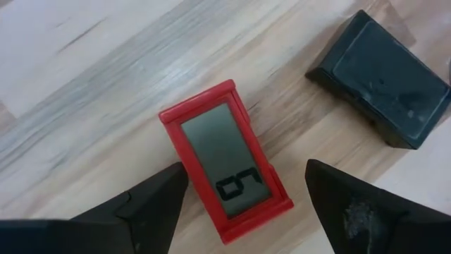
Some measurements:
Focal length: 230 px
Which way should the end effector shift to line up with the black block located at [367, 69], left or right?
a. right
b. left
a. right
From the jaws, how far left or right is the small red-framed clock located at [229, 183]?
0.4in left
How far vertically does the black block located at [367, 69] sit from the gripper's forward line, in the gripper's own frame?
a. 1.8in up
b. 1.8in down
a. 1.8in up
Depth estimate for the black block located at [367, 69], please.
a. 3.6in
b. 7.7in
a. 3.6in
